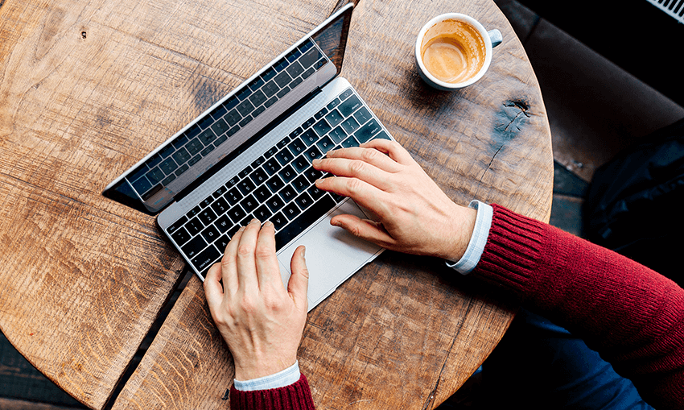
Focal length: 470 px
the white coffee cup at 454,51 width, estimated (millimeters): 88
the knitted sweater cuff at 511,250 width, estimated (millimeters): 85
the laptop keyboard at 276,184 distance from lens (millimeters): 521
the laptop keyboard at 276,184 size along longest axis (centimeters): 26.1
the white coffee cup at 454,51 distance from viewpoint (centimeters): 55.6
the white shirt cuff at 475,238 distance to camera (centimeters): 52.2
